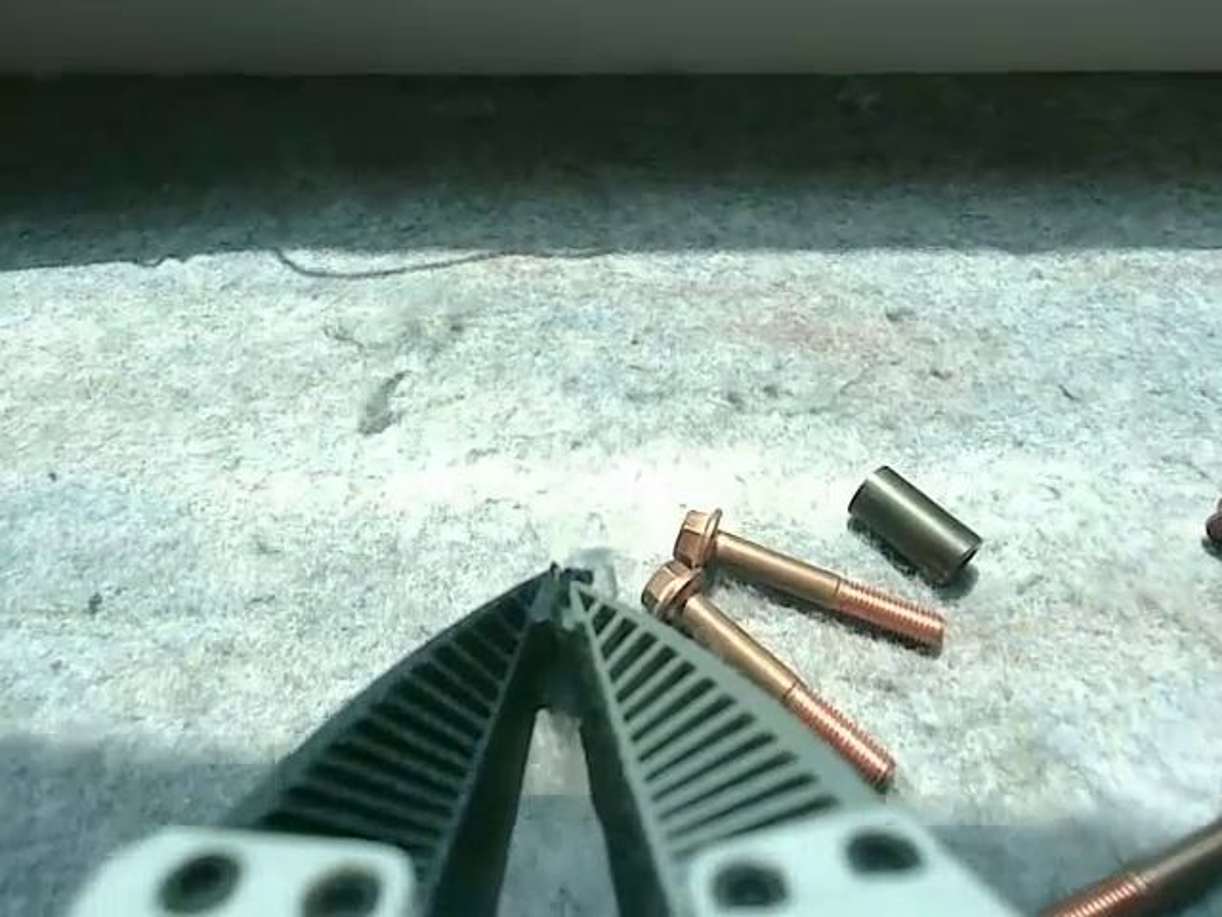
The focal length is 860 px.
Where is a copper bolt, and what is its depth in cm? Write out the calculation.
Location: (673, 597)
Opposite edges: (655, 575), (892, 759)
Apparent size = sqrt((892 - 655)**2 + (759 - 575)**2) = 300 px
Real size ~ 7.3 cm
Depth = focal length * real size / apparent size = 860 * 7.3 / 300 = 20.9 cm
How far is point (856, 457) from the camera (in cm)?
27.4
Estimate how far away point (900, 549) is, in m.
0.245
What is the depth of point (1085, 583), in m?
0.245
